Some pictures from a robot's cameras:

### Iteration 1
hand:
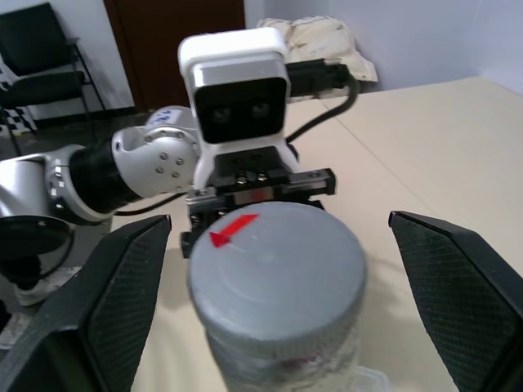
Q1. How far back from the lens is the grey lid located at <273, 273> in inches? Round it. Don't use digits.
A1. three inches


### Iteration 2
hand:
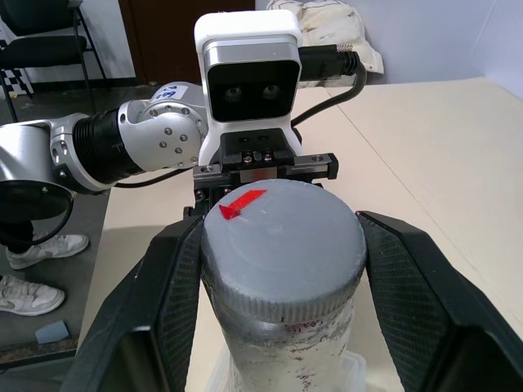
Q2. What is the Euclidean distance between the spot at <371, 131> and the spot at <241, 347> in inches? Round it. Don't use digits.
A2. twenty-two inches

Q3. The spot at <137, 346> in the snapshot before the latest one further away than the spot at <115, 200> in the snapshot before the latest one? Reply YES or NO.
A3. NO

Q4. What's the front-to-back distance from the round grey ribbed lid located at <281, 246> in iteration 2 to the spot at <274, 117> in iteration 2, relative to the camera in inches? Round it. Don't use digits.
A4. four inches


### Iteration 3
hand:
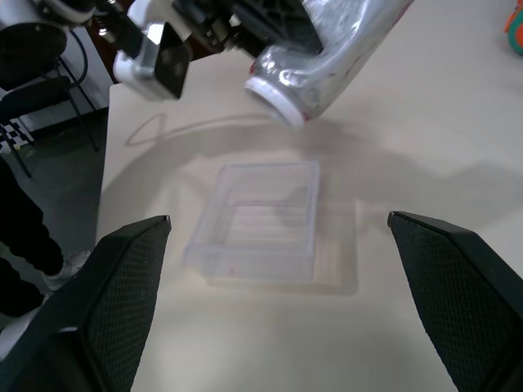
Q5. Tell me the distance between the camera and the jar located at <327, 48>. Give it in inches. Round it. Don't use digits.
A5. seven inches

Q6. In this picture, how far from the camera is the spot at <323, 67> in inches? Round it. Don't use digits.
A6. seven inches

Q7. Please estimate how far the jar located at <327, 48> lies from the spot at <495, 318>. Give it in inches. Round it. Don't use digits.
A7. six inches

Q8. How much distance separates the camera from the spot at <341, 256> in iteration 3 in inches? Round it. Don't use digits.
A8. eleven inches

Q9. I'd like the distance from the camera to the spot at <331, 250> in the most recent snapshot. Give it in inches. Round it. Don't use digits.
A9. eleven inches

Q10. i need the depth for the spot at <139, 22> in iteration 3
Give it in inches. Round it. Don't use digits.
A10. eight inches

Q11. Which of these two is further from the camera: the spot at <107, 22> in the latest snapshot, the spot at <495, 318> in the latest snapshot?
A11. the spot at <107, 22> in the latest snapshot

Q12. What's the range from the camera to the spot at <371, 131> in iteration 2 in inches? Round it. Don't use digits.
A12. twenty-three inches

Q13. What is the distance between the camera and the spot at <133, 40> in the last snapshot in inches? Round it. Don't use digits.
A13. eight inches

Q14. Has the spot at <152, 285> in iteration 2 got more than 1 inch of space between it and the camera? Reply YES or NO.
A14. YES

